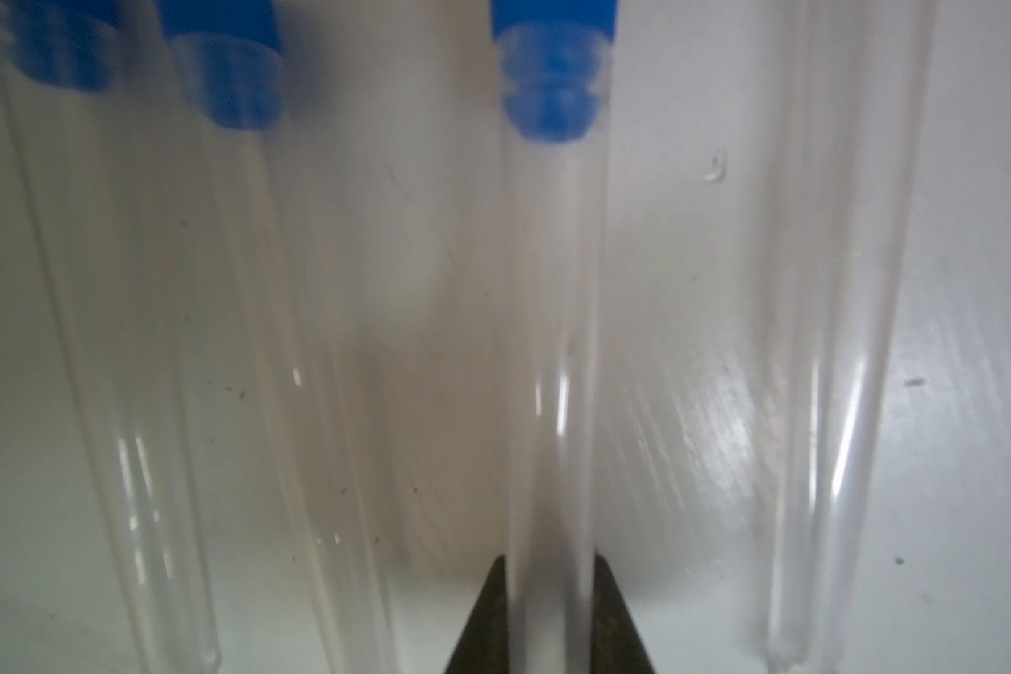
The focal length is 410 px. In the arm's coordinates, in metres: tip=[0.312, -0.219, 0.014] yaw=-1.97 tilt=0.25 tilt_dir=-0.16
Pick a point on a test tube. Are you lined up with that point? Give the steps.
Test tube: at (101, 189)
Where the gripper would land: (551, 578)
Error right in the picture ≈ -0.092 m
Error up in the picture ≈ 0.081 m
Picture right, in the arm's axes = (cos(yaw), sin(yaw)) = (cos(-1.97), sin(-1.97)) = (-0.389, -0.921)
Picture up, in the arm's axes = (-sin(yaw), cos(yaw)) = (0.921, -0.389)
Move = error right × picture right + error up × picture up = -0.092 × (-0.389, -0.921) + 0.081 × (0.921, -0.389) = (0.110, 0.053) m
Goal = tip + move = (0.312, -0.219) + (0.110, 0.053) = (0.422, -0.166) m
Distance to move = √(0.110² + 0.053²) = 0.122 m
Lined up (within 0.02 m)? 0.122 ≥ 0.02, so no
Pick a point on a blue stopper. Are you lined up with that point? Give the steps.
Blue stopper: at (60, 7)
Where the gripper would land: (551, 578)
Error right in the picture ≈ -0.081 m
Error up in the picture ≈ 0.106 m
Picture right, in the arm's axes = (cos(yaw), sin(yaw)) = (cos(-1.97), sin(-1.97)) = (-0.389, -0.921)
Picture up, in the arm's axes = (-sin(yaw), cos(yaw)) = (0.921, -0.389)
Move = error right × picture right + error up × picture up = -0.081 × (-0.389, -0.921) + 0.106 × (0.921, -0.389) = (0.129, 0.033) m
Goal = tip + move = (0.312, -0.219) + (0.129, 0.033) = (0.441, -0.186) m
Distance to move = √(0.129² + 0.033²) = 0.133 m
Lined up (within 0.02 m)? 0.133 ≥ 0.02, so no
